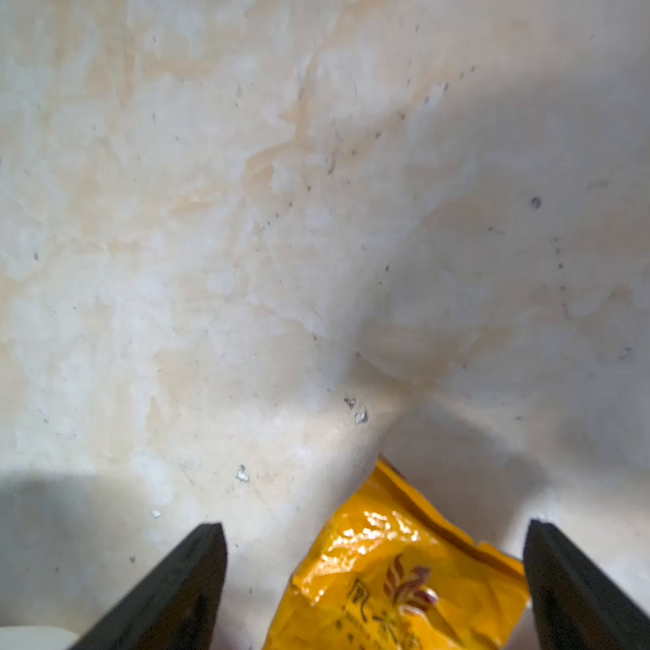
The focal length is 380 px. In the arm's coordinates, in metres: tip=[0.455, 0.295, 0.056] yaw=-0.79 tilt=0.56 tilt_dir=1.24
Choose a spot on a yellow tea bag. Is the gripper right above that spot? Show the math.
Yellow tea bag: pixel (398, 590)
Going straight down, the gripper lands at: (370, 521)
Offset right in the picture ≈ 0.009 m
Offset up in the picture ≈ -0.013 m
Picture right, in the arm's axes = (cos(yaw), sin(yaw)) = (cos(-0.79), sin(-0.79)) = (0.704, -0.710)
Picture up, in the arm's axes = (-sin(yaw), cos(yaw)) = (0.710, 0.704)
Move = offset right × picture right + offset up × picture up = 0.009 × (0.704, -0.710) + (-0.013) × (0.710, 0.704) = (-0.003, -0.016) m
Target = tip + move = (0.455, 0.295) + (-0.003, -0.016) = (0.452, 0.279) m
Length of the move = √((-0.003)² + (-0.016)²) = 0.016 m
Lined up (within 0.02 m)? 0.016 < 0.02, so yes
